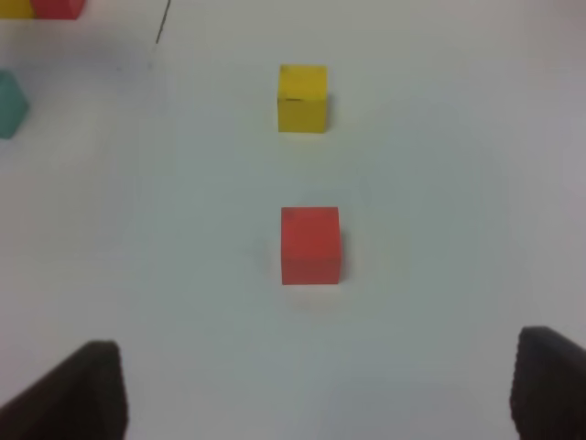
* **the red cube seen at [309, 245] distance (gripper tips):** 0.247 meters
